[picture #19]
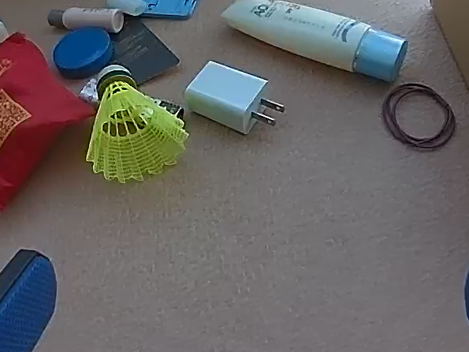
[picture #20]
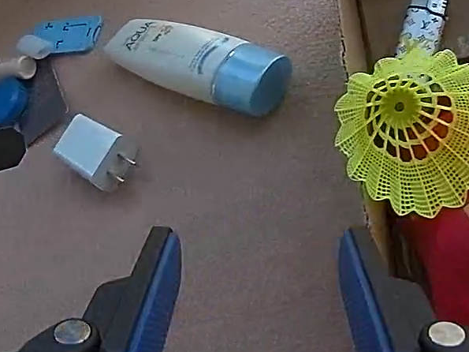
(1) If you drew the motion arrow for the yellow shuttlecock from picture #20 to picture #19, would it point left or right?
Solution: Left
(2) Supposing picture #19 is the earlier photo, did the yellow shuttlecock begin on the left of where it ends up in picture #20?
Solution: Yes
